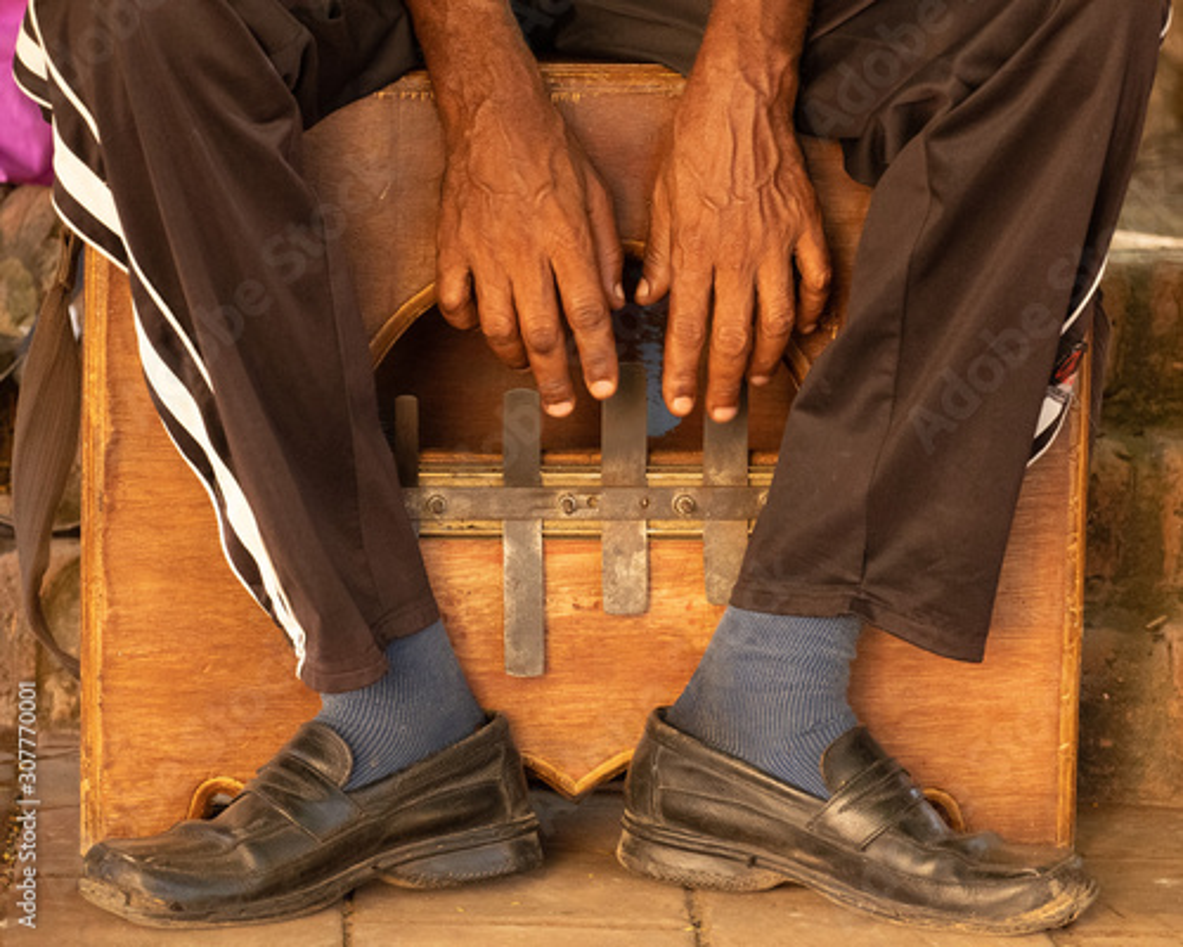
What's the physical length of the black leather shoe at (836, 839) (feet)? 0.9
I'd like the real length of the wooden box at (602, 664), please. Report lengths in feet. 1.9
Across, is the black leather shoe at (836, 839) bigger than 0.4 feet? no
